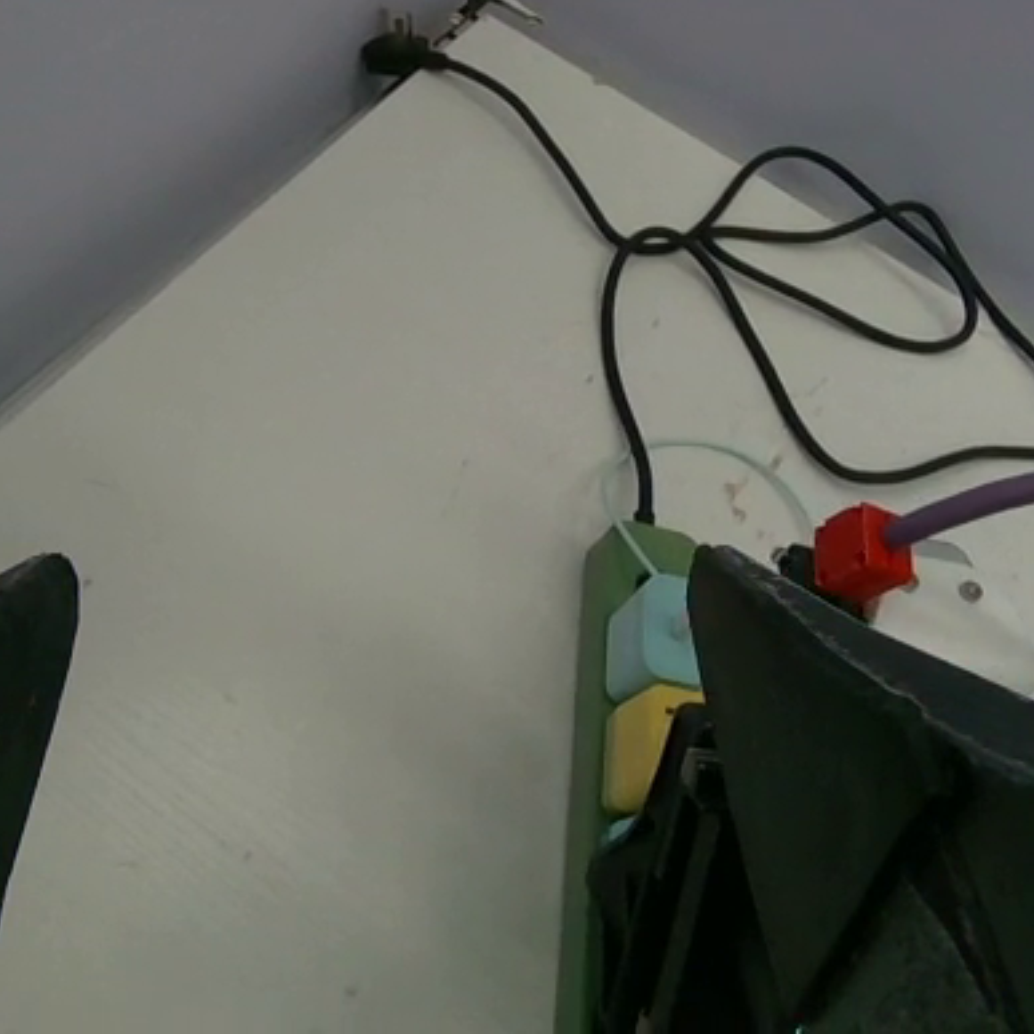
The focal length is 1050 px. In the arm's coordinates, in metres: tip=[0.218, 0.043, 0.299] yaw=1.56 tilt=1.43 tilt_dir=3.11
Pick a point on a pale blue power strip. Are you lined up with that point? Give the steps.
Pale blue power strip: at (653, 653)
Where the gripper would land if it went straight down: (270, 894)
Gap right in the image ≈ 0.134 m
Gap up in the image ≈ 0.076 m
Image right, in the arm's axes = (cos(yaw), sin(yaw)) = (cos(1.56), sin(1.56)) = (0.011, 1.000)
Image up, in the arm's axes = (-sin(yaw), cos(yaw)) = (-1.000, 0.011)
Move = gap right * image right + gap up * image up = 0.134 * (0.011, 1.000) + 0.076 * (-1.000, 0.011) = (-0.075, 0.135) m
New position = tip + move = (0.218, 0.043) + (-0.075, 0.135) = (0.143, 0.178) m
Length of the move = sqrt((-0.075)^2 + 0.135^2) = 0.154 m
Lined up (within 0.02 m)? 0.154 >= 0.02, so no
